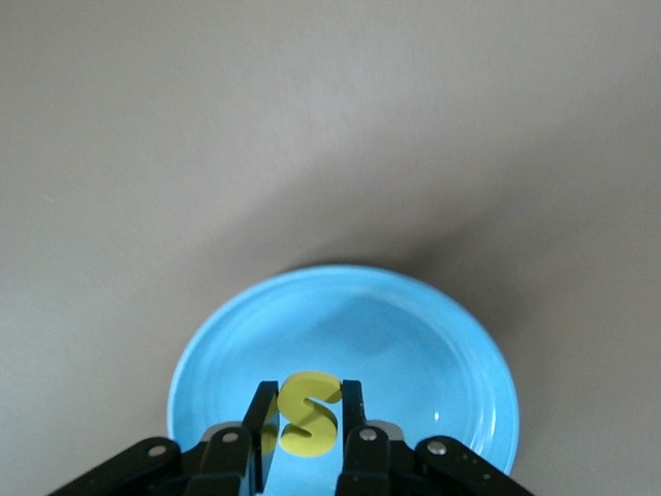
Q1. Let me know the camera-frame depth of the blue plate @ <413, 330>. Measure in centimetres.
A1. 22.5 cm

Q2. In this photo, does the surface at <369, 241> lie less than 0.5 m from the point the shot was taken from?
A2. yes

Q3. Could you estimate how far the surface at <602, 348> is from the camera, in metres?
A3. 0.235 m

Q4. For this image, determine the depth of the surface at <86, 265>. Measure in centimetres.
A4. 23.2 cm

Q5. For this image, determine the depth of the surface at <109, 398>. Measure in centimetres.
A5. 25.0 cm

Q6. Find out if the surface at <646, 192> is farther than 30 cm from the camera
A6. no

